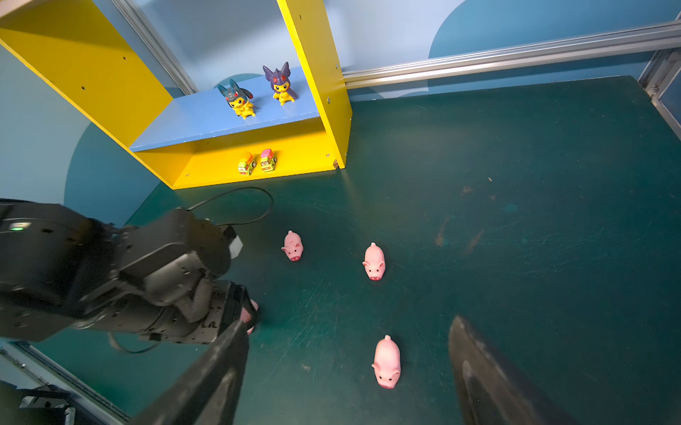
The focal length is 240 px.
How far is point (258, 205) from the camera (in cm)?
54.3
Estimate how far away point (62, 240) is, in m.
0.18
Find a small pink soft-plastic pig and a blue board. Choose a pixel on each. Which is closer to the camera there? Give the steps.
Small pink soft-plastic pig: at (386, 366), depth ≈ 28.6 cm
Blue board: at (197, 117), depth ≈ 56.6 cm
Compare the depths: 28.6 < 56.6
Closer: small pink soft-plastic pig
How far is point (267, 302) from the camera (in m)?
0.40
